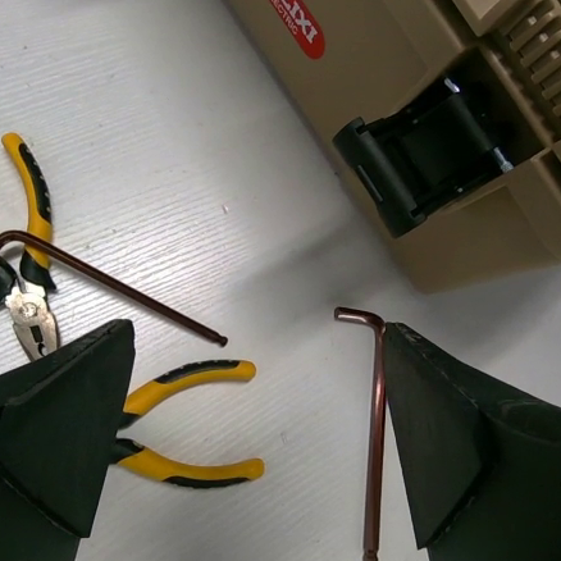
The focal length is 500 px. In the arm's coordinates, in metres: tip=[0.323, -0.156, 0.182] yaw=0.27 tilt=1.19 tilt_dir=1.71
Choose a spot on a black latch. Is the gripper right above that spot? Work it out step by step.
Black latch: pixel (420, 156)
Going straight down, the gripper lands at: (181, 376)
Offset right in the picture ≈ 0.076 m
Offset up in the picture ≈ 0.083 m
Picture right, in the arm's axes = (cos(yaw), sin(yaw)) = (cos(0.27), sin(0.27)) = (0.964, 0.267)
Picture up, in the arm's axes = (-sin(yaw), cos(yaw)) = (-0.267, 0.964)
Move = offset right × picture right + offset up × picture up = 0.076 × (0.964, 0.267) + 0.083 × (-0.267, 0.964) = (0.051, 0.100) m
Target = tip + move = (0.323, -0.156) + (0.051, 0.100) = (0.374, -0.056) m
Length of the move = √(0.051² + 0.100²) = 0.112 m
Lined up (within 0.02 m)? 0.112 ≥ 0.02, so no
